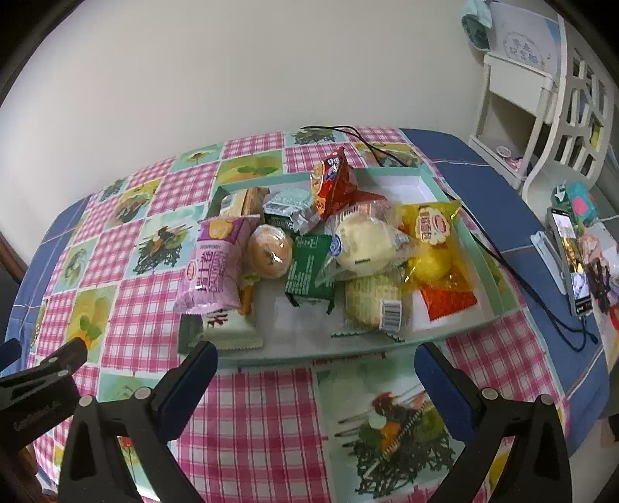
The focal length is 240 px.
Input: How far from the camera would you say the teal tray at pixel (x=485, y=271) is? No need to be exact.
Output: 0.20 meters
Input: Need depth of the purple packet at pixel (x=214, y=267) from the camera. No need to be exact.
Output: 0.18 meters
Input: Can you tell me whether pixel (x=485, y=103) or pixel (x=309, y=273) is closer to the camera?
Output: pixel (x=309, y=273)
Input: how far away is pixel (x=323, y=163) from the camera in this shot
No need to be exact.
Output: 0.24 meters
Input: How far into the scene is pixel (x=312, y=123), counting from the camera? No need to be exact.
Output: 0.45 meters
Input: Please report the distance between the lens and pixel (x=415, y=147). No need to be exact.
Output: 0.40 meters
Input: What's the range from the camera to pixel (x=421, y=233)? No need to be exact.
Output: 0.19 meters
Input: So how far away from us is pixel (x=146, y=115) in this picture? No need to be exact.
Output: 0.35 meters
